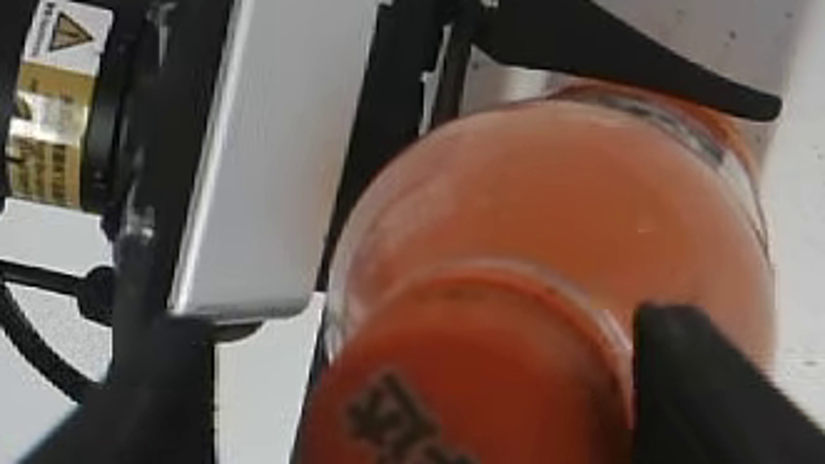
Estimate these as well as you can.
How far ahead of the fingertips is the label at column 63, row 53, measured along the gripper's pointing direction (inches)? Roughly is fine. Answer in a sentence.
For the fingertips to be even with the label at column 63, row 53, the arm must advance 5 in.
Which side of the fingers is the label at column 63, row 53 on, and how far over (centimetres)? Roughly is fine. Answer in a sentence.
The left/right gap between the gripper fingers and the label at column 63, row 53 measures 7 cm to the left.
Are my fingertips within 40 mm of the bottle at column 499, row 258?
Yes.
